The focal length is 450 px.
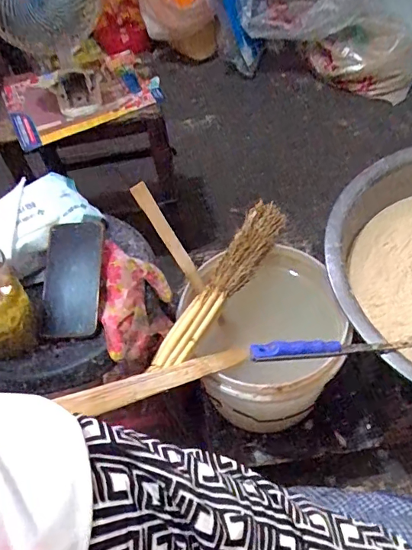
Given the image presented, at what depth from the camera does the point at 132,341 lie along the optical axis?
22.35 inches

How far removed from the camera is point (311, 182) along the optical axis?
1.619 meters

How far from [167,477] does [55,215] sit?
1.598 ft

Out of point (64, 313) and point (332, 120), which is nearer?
point (64, 313)

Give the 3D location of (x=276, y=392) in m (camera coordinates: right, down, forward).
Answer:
(0.095, 0.159, 0.607)

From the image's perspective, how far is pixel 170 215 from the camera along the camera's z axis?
1.496 metres

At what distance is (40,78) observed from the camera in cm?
98.9

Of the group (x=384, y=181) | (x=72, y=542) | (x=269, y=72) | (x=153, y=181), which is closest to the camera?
(x=72, y=542)

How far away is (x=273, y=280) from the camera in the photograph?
809mm

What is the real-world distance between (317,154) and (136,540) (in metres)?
1.544

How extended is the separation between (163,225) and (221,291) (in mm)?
148

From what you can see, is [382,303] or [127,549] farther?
[382,303]

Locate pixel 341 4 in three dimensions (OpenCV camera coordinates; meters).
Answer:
(0.451, -0.901, 1.521)

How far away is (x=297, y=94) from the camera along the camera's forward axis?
163.6 cm

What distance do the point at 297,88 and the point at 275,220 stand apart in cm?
110.2

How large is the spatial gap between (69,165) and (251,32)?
3.033 feet

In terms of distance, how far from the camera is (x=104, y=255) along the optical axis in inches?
24.65

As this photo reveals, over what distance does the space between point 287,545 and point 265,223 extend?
1.731 feet

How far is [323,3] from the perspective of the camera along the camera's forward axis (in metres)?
1.532

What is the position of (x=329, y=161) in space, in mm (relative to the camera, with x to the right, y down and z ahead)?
(432, -398, 1588)

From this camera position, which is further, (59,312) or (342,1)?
(342,1)

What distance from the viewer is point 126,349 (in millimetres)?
564

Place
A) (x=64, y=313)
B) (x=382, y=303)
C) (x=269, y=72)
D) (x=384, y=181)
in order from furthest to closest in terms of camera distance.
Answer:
(x=269, y=72) → (x=384, y=181) → (x=382, y=303) → (x=64, y=313)
